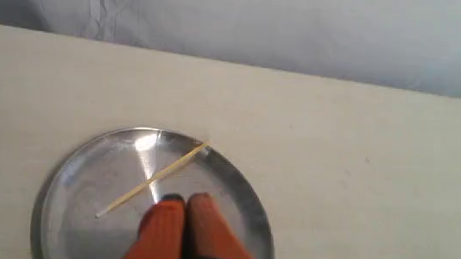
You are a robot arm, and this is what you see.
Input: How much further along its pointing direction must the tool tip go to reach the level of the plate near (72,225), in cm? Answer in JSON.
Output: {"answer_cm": 27.5}
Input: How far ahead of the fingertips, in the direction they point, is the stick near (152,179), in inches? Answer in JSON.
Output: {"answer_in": 13.9}
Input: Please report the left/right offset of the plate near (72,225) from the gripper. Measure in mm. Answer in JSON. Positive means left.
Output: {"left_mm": 118}
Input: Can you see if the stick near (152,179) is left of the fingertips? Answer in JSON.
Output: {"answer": true}
